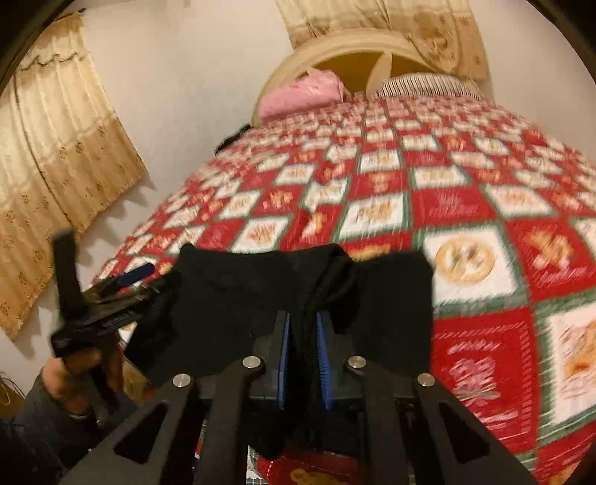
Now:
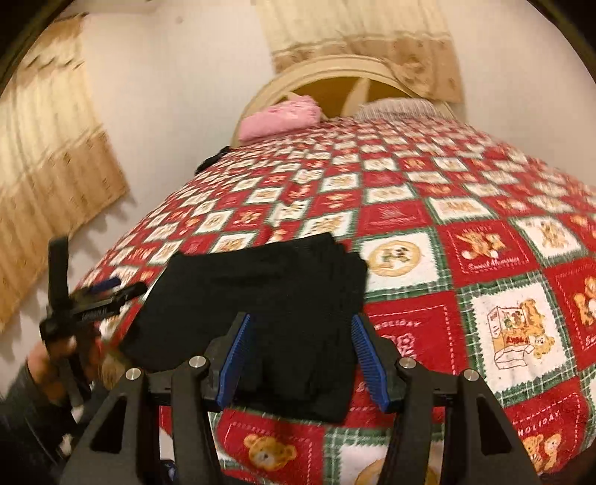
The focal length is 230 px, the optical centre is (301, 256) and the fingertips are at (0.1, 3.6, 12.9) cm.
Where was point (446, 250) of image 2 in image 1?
[518, 253]
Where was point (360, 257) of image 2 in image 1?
[424, 256]
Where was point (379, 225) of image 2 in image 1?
[439, 214]
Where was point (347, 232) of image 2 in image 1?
[404, 222]
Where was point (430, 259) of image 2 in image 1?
[504, 264]
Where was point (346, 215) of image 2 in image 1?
[396, 200]
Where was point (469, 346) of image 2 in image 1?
[544, 373]
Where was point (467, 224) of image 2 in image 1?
[532, 221]
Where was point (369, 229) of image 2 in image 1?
[429, 219]
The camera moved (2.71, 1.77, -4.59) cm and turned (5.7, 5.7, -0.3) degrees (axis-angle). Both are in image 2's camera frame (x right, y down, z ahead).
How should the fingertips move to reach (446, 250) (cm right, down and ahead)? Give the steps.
In image 1: (518, 253)
Lens distortion: too large to triangulate
Estimated depth ≈ 18.8 cm
Right of the camera ≈ 13.8 cm
Down from the camera ≈ -0.6 cm
From the fingertips = (right, down, depth) - fingertips = (13.8, -0.6, 18.8) - (0.1, 3.6, 12.9) = (13.7, -4.2, 5.9) cm
Between the fingers? no
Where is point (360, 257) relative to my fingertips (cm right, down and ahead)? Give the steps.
In image 1: (424, 256)
Lens distortion: too large to triangulate
Estimated depth ≈ 21.4 cm
Right of the camera = (x - centre x) · depth / focal length = (360 - 301) · 21.4 / 230 = 5.5 cm
Down from the camera = (y - centre y) · depth / focal length = (257 - 256) · 21.4 / 230 = 0.1 cm
From the fingertips = (right, down, depth) - fingertips = (5.5, 0.1, 21.4) - (0.1, 3.6, 12.9) = (5.4, -3.5, 8.5) cm
Between the fingers? no
